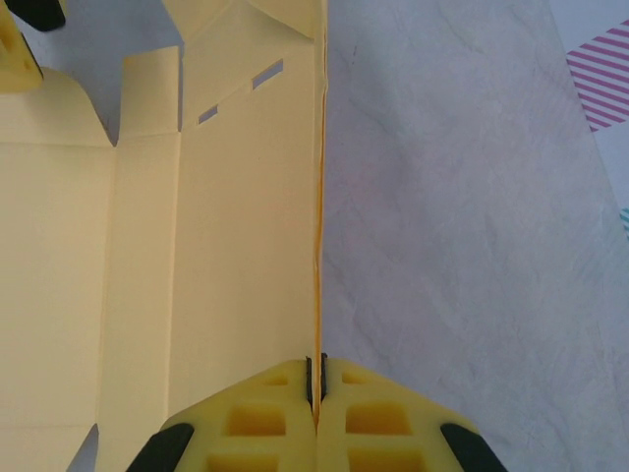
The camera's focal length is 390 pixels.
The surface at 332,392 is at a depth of 0.073 meters.
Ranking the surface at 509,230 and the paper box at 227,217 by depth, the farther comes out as the surface at 509,230.
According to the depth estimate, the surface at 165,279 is 0.184 meters from the camera.
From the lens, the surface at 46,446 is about 0.187 meters away.
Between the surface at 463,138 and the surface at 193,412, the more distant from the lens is the surface at 463,138.
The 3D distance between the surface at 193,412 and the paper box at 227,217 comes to 0.098 meters.
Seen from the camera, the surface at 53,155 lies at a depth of 0.202 meters.
